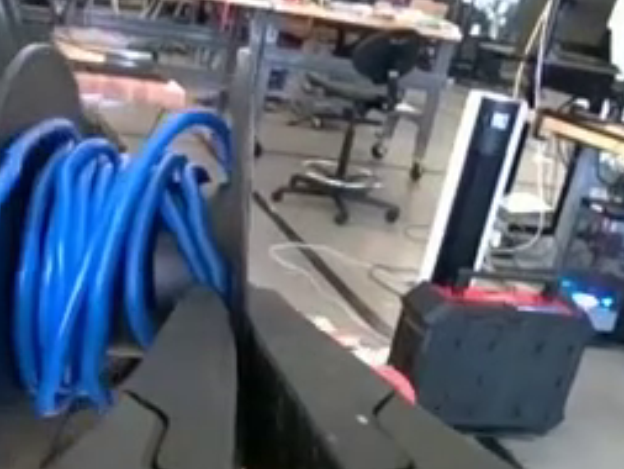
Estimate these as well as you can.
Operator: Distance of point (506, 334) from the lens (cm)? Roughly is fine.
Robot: 227
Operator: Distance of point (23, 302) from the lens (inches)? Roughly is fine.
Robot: 5
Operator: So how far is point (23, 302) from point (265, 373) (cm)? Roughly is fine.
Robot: 5
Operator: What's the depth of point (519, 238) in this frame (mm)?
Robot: 3717
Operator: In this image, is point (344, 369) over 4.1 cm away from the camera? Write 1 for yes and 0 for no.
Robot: 1
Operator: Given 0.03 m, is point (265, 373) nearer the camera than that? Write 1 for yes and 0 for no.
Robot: 0
